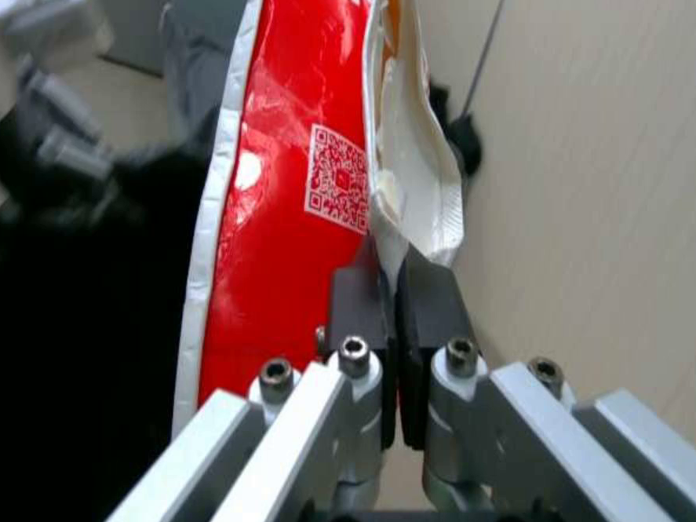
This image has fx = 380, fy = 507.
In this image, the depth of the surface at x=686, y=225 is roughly 47.3 centimeters.
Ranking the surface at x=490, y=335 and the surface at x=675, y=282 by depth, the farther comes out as the surface at x=490, y=335.
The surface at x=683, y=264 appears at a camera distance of 49.0 centimeters.
